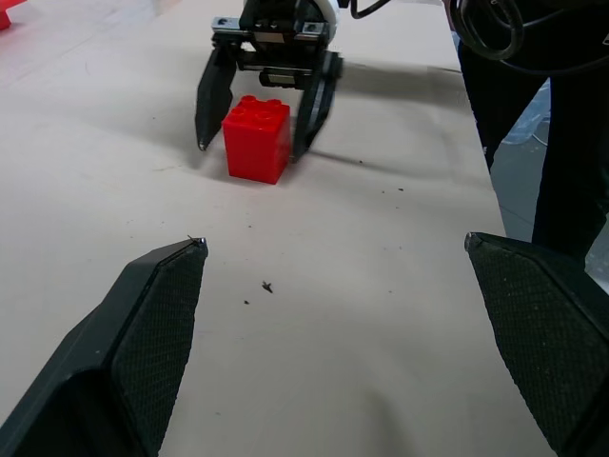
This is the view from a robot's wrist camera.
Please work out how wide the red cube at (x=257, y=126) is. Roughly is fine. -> 4 centimeters
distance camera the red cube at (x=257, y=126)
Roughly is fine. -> 21 centimeters
